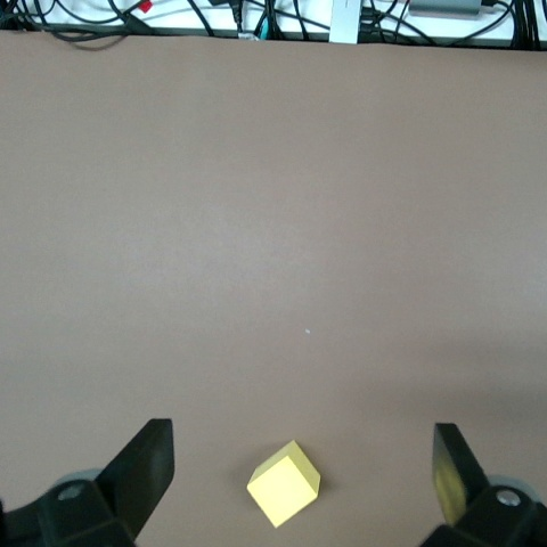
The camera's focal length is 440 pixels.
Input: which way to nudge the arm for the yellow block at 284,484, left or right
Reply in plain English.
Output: To grasp the yellow block at 284,484, the jaws have to slide left.
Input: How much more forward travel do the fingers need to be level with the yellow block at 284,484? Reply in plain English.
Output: The approach depth from the fingertips to the yellow block at 284,484 is about 13.5 in.
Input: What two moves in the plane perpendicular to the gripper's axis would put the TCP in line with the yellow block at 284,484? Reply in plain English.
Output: To line the gripper up with the yellow block at 284,484 in its own frame, it should move 1.8 in to the left and 8.5 in down.
